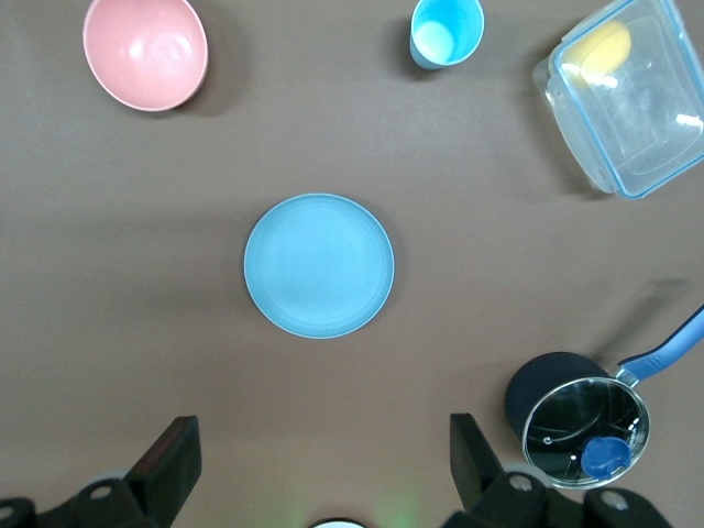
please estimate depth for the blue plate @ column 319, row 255 Looks like 58.3 cm.
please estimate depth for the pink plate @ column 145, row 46 Looks like 50.4 cm.
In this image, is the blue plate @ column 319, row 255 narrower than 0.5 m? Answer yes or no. Yes
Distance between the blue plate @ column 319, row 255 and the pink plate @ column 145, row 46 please They're about 33.0 cm apart.
